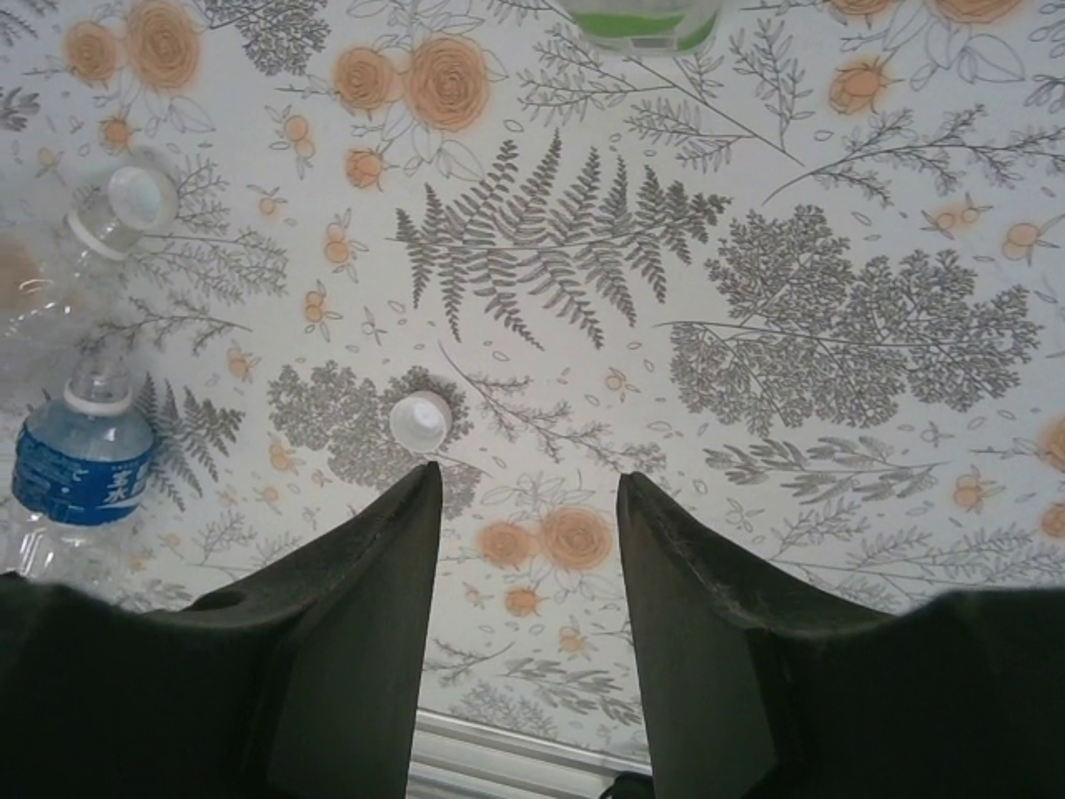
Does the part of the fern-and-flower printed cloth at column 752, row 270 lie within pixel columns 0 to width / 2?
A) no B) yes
A
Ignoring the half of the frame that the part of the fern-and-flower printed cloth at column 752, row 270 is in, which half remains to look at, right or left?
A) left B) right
A
